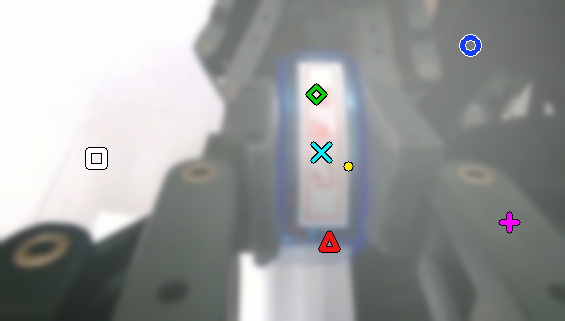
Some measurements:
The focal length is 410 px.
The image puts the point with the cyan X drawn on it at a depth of 3.9 inches.
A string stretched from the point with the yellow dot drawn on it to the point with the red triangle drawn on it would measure 0.8 inches.
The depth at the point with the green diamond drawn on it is 4.1 inches.
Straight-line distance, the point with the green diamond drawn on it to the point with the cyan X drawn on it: 0.6 inches.
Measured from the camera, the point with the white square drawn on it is 11.3 inches away.
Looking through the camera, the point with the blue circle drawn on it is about 13.8 inches away.
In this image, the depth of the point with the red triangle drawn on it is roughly 4.0 inches.
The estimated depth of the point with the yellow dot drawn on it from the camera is 3.9 inches.
